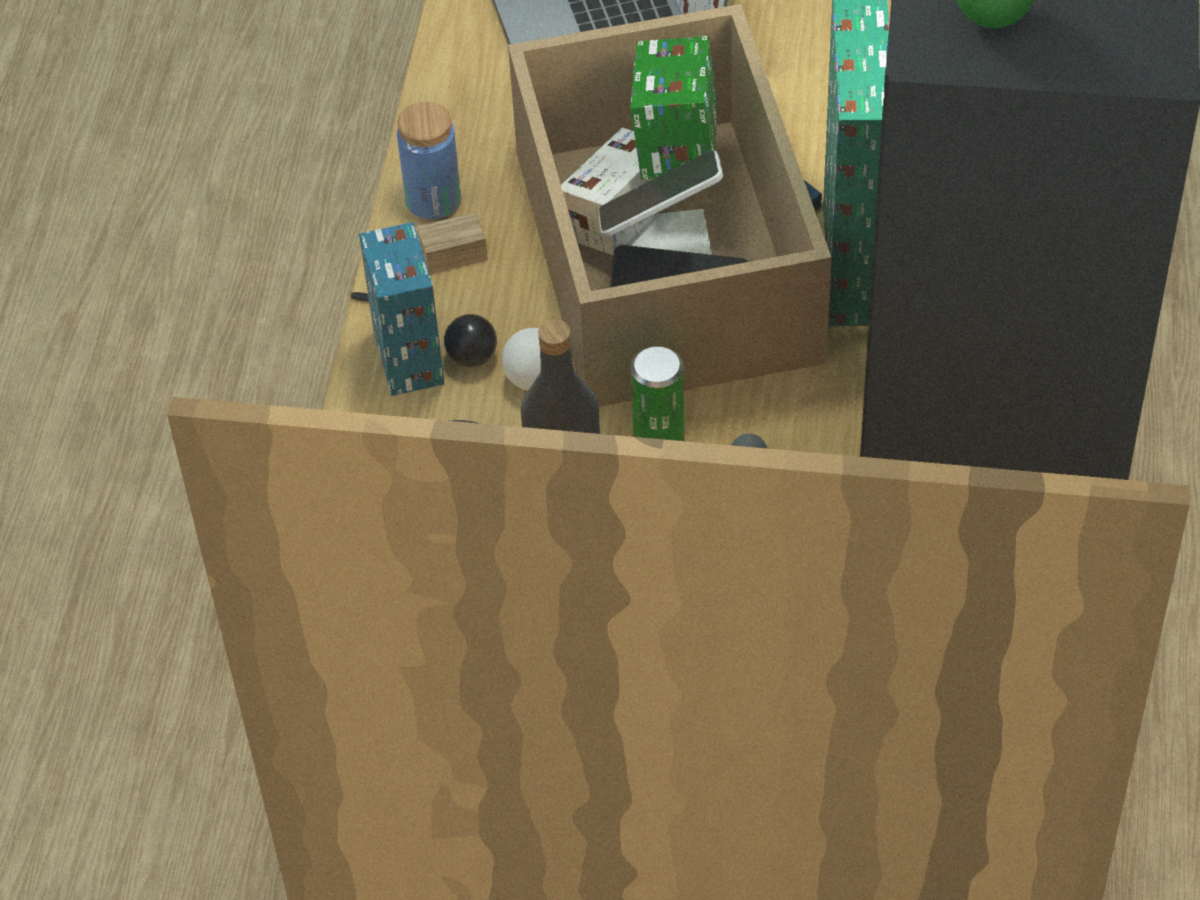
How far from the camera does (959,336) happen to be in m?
2.598

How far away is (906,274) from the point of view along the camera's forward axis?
99.97 inches

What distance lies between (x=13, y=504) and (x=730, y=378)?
4.221 feet

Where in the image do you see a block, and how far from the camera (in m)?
[452,243], 3.077 m

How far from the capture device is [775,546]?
2439 mm

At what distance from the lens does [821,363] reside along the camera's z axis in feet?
9.845

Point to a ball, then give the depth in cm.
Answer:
[470,340], 297.3 cm

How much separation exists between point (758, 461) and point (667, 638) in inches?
11.05

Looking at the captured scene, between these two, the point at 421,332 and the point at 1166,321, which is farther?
the point at 1166,321

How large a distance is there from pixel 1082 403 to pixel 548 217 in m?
0.642

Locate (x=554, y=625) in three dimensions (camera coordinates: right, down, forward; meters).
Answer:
(-0.041, 0.160, 2.583)

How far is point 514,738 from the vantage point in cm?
274.9

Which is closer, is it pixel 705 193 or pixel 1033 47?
pixel 1033 47

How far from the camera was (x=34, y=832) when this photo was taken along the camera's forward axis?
3541 millimetres

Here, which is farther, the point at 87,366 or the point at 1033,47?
the point at 87,366

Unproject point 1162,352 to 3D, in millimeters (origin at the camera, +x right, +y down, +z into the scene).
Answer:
(785, -136, 3952)

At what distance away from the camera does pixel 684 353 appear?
2.938 m

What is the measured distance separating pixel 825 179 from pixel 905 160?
655mm

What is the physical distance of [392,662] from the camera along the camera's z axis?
267.0 centimetres
